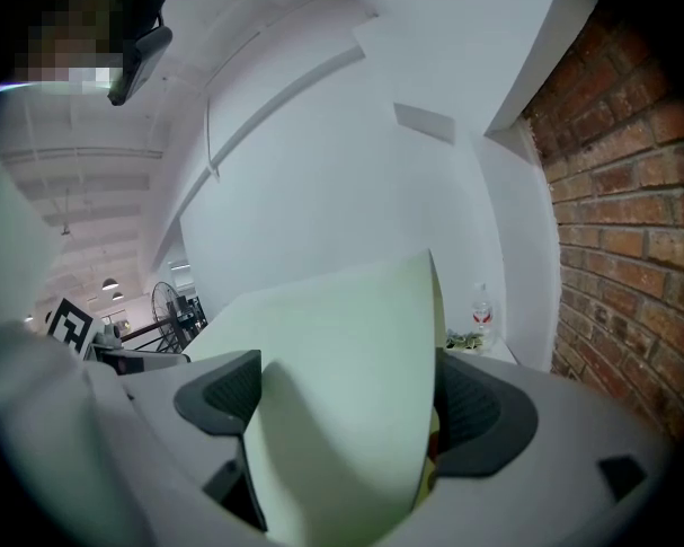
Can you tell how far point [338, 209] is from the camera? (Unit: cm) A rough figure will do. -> I'd estimate 71cm.
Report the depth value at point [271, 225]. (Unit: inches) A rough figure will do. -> Roughly 34in from the viewpoint.
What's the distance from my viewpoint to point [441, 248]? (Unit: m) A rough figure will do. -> Estimated at 0.57m.
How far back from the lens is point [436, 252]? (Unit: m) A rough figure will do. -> It's roughly 0.58m from the lens.
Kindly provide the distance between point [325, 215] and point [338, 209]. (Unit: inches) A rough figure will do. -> Roughly 3in in a straight line.
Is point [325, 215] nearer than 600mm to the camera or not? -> no
